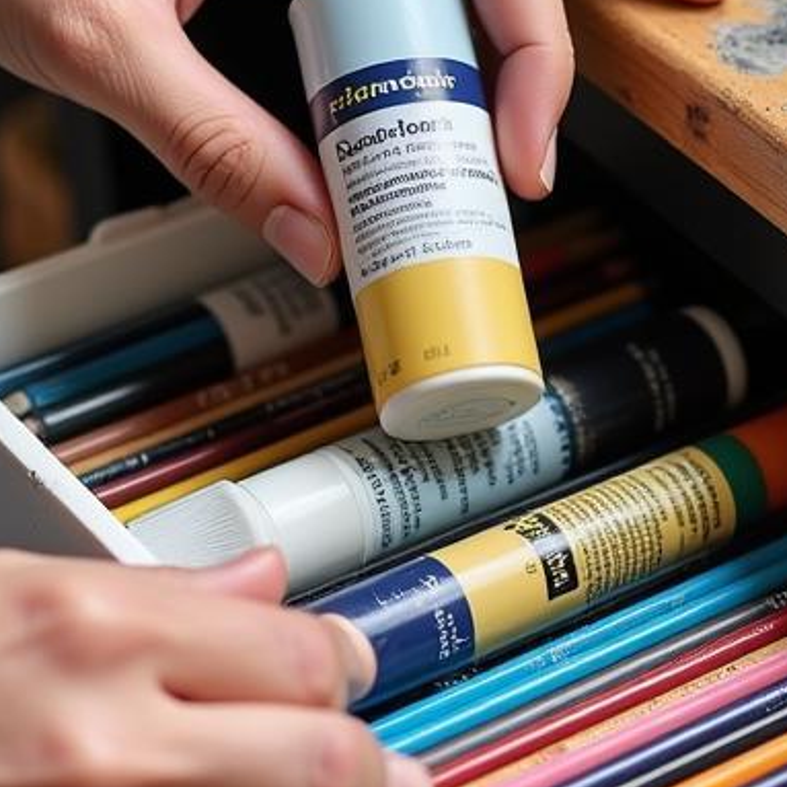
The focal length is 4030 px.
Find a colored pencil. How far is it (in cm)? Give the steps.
Pixel: (181, 381)
Edges: (23, 420), (646, 288)
Apparent size = √((646 - 23)² + (420 - 288)²) = 637 px
Actual size ≈ 14.0 cm
Depth = focal length × actual size / apparent size = 4030 × 14.0 / 637 = 88.6 cm
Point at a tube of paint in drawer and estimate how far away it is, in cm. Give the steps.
Pixel: (463, 469)
Edges: (163, 557), (744, 356)
Apparent size = √((744 - 163)² + (557 - 356)²) = 615 px
Actual size ≈ 12.8 cm
Depth = focal length × actual size / apparent size = 4030 × 12.8 / 615 = 83.9 cm
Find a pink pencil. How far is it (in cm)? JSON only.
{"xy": [709, 695], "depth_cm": 79.9}
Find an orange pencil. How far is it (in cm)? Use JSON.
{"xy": [765, 757], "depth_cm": 78.2}
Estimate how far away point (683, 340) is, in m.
0.88
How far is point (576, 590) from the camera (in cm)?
82.0
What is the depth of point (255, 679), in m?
0.72
